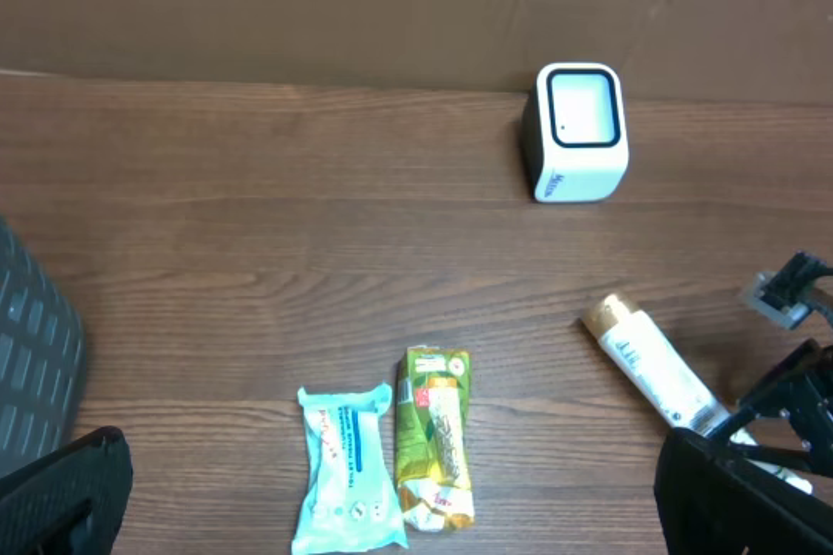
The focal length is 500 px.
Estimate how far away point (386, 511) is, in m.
0.369
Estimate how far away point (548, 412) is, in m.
0.438
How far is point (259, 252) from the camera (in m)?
0.487
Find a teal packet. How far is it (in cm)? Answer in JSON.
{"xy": [349, 523], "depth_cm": 36.6}
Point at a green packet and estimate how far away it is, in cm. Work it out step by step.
Position in the image: (435, 369)
Edge pixels: (397, 439), (464, 438)
Size in the image = √((464 − 397)² + (439 − 438)²) = 67 px
Actual size ≈ 5.2 cm
Depth = focal length × actual size / size in the image = 500 × 5.2 / 67 = 38.8 cm
